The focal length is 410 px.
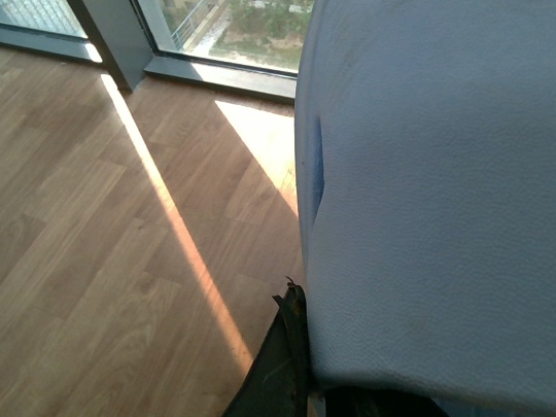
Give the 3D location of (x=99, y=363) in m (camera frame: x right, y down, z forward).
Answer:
(-0.334, 0.291, 0.757)

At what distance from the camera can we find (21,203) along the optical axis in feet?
3.299

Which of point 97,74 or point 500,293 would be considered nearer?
point 500,293

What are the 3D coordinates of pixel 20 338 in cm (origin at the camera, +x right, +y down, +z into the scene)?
(-51.9, 26.1, 81.1)

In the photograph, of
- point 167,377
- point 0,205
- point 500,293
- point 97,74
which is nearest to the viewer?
point 500,293

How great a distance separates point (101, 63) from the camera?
1296 mm

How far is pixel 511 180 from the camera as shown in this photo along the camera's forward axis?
0.206ft

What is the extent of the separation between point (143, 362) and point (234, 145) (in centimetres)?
54.0

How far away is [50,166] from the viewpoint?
1066mm

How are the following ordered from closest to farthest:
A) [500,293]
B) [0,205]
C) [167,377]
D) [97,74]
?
[500,293] → [167,377] → [0,205] → [97,74]

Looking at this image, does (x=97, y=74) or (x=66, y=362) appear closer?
(x=66, y=362)

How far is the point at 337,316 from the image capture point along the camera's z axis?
0.238 ft

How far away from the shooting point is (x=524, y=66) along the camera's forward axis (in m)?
0.068

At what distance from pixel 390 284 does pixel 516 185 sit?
0.080 ft

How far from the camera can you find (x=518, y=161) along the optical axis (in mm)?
63

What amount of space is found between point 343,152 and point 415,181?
0.053 ft

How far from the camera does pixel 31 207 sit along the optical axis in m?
0.995

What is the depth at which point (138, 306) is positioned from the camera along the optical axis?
810 millimetres

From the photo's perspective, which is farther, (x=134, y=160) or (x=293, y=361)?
(x=134, y=160)

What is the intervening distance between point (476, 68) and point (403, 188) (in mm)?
24

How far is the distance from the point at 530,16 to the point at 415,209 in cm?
4.0

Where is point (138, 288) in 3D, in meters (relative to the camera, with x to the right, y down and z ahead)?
(-0.285, 0.164, 0.832)
